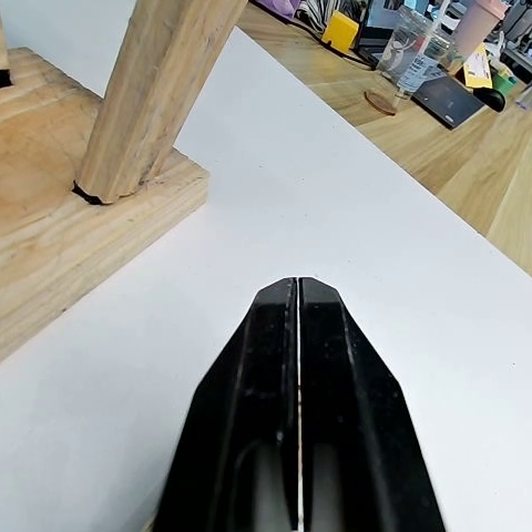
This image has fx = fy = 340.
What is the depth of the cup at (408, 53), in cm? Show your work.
True size ≈ 8.5 cm
Opposite edges: (389, 40), (432, 69)
Apparent size = √((432 - 389)² + (69 - 40)²) = 52 px
Distance from the camera = focal length × true size / apparent size = 340 × 8.5 / 52 = 55.6 cm
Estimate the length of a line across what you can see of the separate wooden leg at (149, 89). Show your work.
True size ≈ 3.5 cm
Opposite edges: (113, 71), (189, 109)
Apparent size = √((189 - 113)² + (109 - 71)²) = 85 px
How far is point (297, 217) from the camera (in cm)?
26.7
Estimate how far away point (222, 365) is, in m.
0.069
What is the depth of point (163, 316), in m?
0.164
